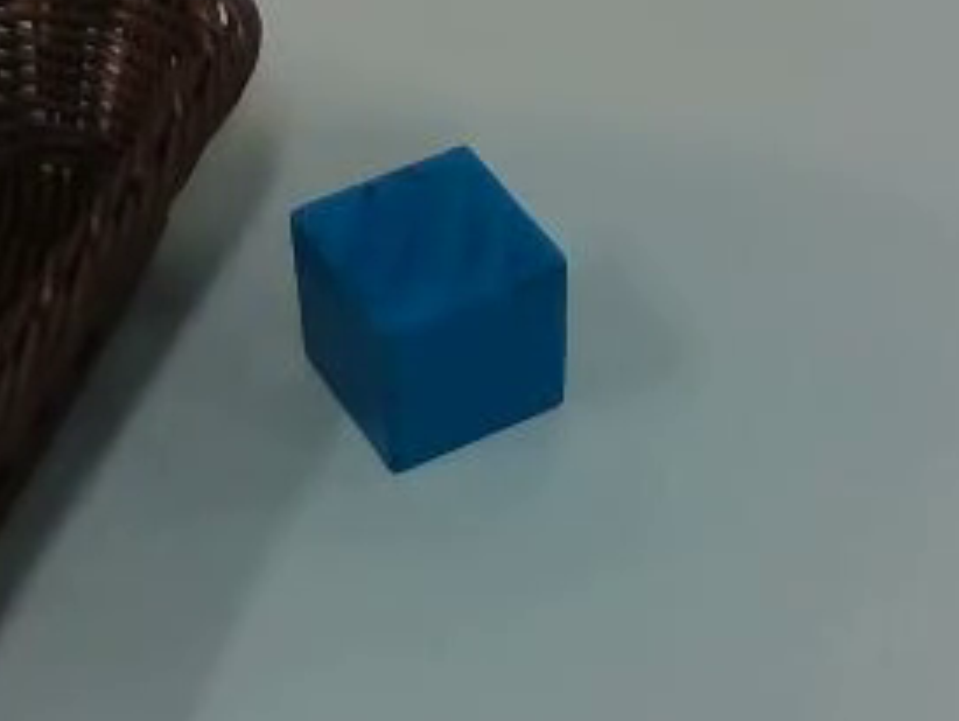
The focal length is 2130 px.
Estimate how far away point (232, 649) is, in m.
0.478
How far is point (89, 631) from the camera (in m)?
0.481
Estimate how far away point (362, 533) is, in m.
0.498
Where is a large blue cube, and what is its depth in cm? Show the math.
Position in the image: (428, 271)
Edge pixels: (382, 176), (488, 432)
Size in the image = √((488 − 382)² + (432 − 176)²) = 277 px
True size ≈ 6.5 cm
Depth = focal length × true size ÷ size in the image = 2130 × 6.5 ÷ 277 = 50.0 cm
